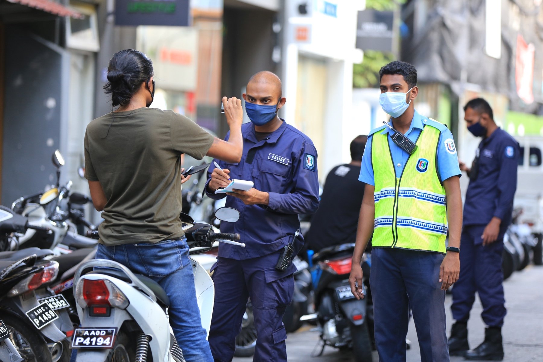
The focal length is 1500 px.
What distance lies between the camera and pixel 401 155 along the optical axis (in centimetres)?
866

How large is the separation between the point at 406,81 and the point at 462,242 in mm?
4695

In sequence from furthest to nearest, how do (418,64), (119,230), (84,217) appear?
(418,64) → (84,217) → (119,230)

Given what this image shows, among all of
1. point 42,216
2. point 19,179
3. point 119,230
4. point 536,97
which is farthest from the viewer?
point 536,97

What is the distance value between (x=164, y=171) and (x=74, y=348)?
924 mm

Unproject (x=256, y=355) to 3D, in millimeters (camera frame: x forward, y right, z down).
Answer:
(8891, -86, 1032)

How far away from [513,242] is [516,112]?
42919mm

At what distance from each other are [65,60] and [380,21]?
13.7 m

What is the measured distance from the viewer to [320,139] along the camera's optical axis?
35.3m

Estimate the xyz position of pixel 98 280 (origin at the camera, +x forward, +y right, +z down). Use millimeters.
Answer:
(7000, -805, 461)

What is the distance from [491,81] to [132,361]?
171 feet

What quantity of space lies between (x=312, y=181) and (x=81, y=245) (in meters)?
4.10

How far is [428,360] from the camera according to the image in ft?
28.0

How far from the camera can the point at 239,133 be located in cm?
751

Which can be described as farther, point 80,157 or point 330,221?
point 80,157

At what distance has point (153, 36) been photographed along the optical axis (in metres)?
24.8

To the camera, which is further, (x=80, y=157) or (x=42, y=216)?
(x=80, y=157)

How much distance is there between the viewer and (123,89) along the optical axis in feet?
23.2

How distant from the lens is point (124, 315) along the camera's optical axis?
7.15 meters

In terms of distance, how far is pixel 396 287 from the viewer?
28.6 feet

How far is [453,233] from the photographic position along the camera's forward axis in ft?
27.6

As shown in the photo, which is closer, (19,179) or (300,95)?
(19,179)

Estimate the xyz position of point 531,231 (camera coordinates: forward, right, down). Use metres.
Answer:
(27.91, 4.82, 0.93)
